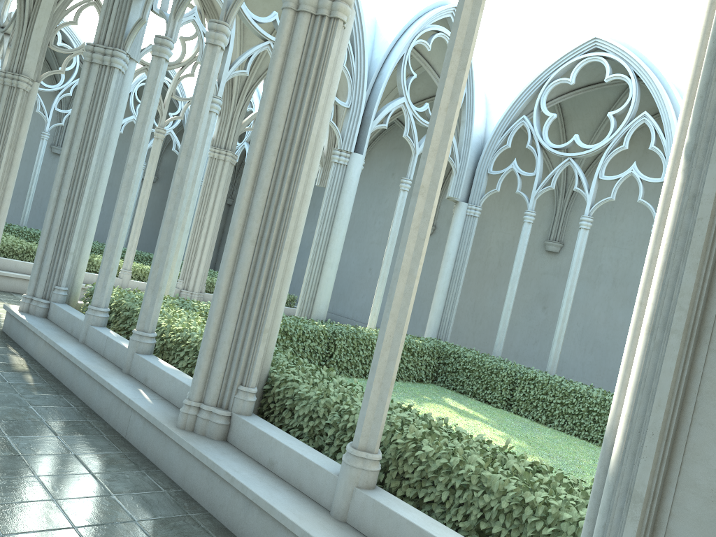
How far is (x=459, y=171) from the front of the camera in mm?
13768

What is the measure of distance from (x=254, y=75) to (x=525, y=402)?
9565mm

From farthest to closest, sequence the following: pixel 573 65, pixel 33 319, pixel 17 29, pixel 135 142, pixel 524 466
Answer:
pixel 573 65 > pixel 17 29 > pixel 33 319 > pixel 135 142 > pixel 524 466

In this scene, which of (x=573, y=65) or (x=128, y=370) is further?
(x=573, y=65)

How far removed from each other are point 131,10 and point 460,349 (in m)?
8.41

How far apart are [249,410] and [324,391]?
2.28 feet

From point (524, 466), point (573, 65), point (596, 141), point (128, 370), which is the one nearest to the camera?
point (524, 466)

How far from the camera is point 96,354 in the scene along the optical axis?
6.79 metres

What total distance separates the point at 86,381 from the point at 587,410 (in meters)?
7.99

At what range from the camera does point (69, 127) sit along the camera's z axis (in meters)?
8.31

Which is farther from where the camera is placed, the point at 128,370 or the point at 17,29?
the point at 17,29

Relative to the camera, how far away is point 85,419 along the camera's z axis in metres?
5.67

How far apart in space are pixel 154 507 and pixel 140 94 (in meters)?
24.5

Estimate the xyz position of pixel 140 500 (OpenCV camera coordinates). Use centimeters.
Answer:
(-151, 160, 429)

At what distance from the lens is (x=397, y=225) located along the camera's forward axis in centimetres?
1279

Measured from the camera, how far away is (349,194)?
11434mm

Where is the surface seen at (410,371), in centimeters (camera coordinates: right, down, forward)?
(103, 204, 1229)

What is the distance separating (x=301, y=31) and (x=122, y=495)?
3.73 meters

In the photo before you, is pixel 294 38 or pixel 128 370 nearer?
pixel 294 38

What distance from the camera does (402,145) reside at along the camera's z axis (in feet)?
72.7

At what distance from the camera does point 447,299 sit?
14.1 metres

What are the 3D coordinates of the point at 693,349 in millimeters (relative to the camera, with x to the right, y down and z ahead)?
(1326, 321, 2446)

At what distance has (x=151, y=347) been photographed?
6328mm
